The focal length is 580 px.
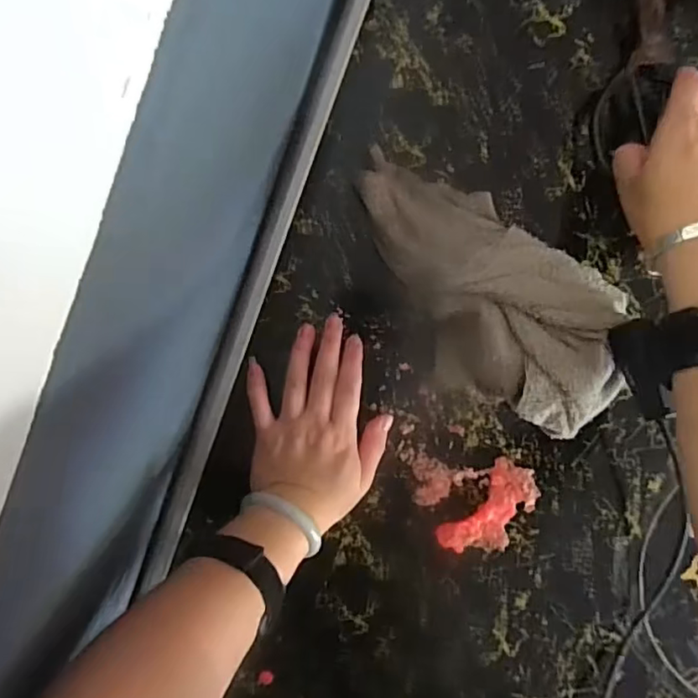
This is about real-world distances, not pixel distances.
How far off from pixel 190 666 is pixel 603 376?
1.097 feet

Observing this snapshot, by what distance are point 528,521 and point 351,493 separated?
0.508ft

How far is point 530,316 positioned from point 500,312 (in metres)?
0.02

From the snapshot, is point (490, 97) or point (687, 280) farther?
point (490, 97)

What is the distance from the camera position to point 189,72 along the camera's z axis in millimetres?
218

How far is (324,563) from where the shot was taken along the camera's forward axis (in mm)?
482

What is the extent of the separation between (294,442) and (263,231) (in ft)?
0.55

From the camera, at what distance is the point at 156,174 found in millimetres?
220

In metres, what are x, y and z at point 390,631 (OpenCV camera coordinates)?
(0.035, 0.238, 0.492)

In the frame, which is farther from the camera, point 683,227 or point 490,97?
point 490,97

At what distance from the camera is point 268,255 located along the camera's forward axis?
461 mm

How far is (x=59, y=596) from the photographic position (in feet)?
0.96

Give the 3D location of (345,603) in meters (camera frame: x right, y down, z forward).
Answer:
(-0.003, 0.213, 0.489)

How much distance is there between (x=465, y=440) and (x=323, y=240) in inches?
7.75

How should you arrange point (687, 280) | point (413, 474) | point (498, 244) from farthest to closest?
point (413, 474)
point (498, 244)
point (687, 280)

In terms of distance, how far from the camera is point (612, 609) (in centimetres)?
49.0

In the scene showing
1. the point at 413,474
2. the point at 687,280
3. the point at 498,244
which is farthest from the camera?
the point at 413,474

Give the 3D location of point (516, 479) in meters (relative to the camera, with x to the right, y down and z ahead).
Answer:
(0.136, 0.106, 0.473)

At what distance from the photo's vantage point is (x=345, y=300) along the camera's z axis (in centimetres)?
46.9

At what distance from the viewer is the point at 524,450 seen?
478mm

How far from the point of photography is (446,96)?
1.497 ft

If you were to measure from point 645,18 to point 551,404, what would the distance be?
300mm

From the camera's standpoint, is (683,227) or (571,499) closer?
(683,227)
